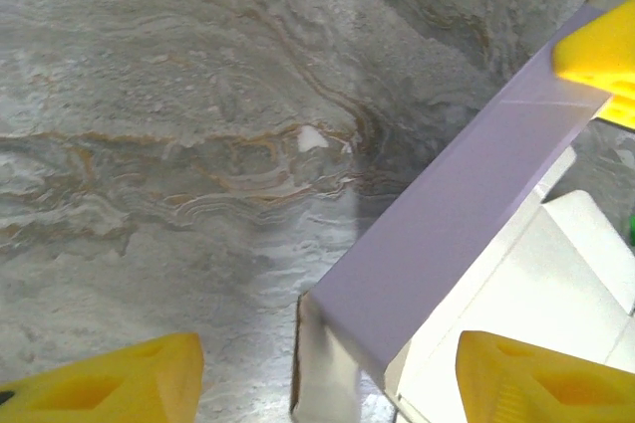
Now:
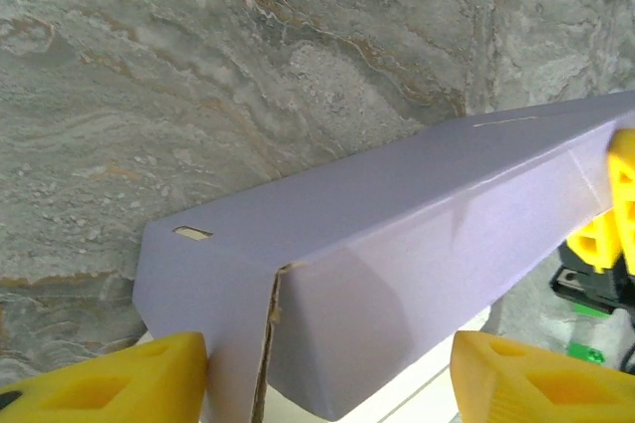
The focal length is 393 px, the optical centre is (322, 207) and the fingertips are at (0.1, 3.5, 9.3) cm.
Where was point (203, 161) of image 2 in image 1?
[244, 59]
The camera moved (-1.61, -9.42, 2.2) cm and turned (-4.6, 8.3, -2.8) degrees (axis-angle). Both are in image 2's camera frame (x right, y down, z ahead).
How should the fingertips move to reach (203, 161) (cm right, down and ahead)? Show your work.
Match in image 1: (244, 59)
Lens distortion: small
With the camera's turn undone = (244, 59) rotated by (4.6, -8.3, 2.8) degrees = (187, 9)
Parallax in y = 9 − 161 = -152 px
Pixels from centre = 9 − 207 = -198 px
Depth = (focal length × move down − pixels from centre × move ahead) ÷ parallax = (393 × (-9.42) − (-198) × 2.2) ÷ (-152) = (-3702.06 − (-435.6)) ÷ (-152) = -3266.46 ÷ (-152) = 21.5 cm
Right of the camera = (x − centre x) × depth ÷ focal length = (203 − 322) × 21.5 ÷ 393 = -6.5 cm
Down from the camera = (y − centre y) × depth ÷ focal length = (161 − 207) × 21.5 ÷ 393 = -2.5 cm
From the fingertips = (right, down, depth) − fingertips = (-6.5, -2.5, 21.5) − (0.1, 3.5, 9.3) = (-6.6, -6.0, 12.2) cm
If I closed now, would that point be between the fingertips? no
